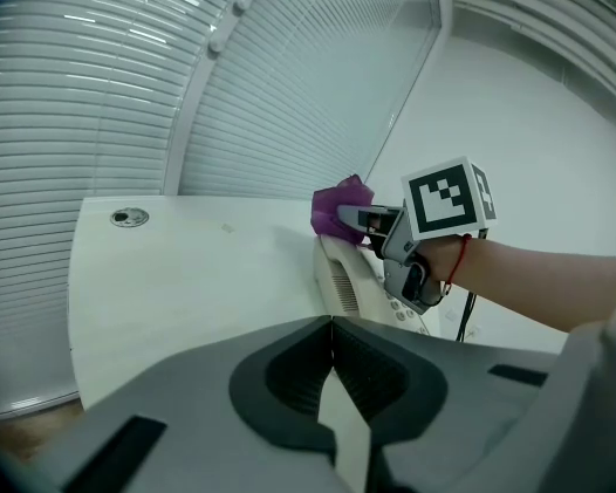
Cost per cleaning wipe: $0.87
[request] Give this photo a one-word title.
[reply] Wiping
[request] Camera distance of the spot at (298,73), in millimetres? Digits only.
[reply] 381
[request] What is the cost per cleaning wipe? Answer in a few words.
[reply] $0.87 per wipe
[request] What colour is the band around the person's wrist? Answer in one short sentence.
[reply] The band around the wrist is red.
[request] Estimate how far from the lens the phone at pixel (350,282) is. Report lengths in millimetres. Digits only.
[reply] 235
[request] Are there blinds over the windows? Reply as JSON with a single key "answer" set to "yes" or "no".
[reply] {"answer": "yes"}
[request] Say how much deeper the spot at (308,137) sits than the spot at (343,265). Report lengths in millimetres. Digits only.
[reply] 345
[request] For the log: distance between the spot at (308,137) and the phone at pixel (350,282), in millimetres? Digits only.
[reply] 571
